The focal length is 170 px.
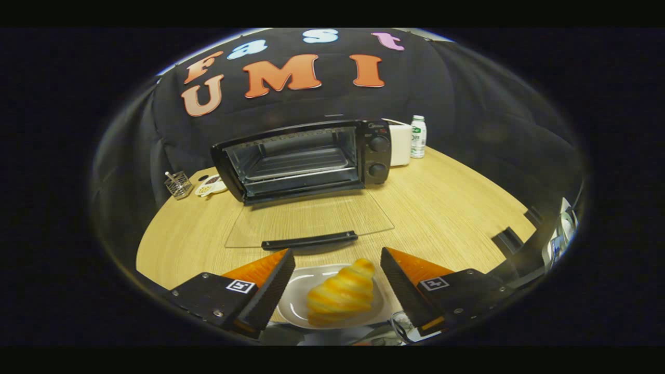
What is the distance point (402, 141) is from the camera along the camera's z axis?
1.427ft

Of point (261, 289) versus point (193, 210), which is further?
point (193, 210)

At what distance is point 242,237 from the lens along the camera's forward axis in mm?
286

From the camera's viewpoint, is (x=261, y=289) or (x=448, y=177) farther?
(x=448, y=177)

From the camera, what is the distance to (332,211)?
1.094ft

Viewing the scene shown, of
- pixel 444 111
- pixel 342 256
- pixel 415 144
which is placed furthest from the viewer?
pixel 444 111

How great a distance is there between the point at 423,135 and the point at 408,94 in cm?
45.7

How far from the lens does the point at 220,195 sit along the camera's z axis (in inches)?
17.39

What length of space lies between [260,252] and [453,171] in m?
0.574

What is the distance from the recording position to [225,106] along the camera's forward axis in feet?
2.115

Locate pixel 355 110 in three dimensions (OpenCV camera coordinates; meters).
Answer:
(0.091, -0.486, 0.772)

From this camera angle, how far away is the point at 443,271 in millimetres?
88

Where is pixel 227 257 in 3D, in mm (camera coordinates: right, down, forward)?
(-197, 131, 240)

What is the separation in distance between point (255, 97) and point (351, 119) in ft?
2.277

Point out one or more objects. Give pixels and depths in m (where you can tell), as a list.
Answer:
- croissant (340, 293)
- oven (303, 162): 0.410 m
- counter (446, 208): 0.301 m

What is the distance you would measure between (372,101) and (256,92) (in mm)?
600

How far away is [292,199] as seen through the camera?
38.7 cm

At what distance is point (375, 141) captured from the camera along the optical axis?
0.302 metres
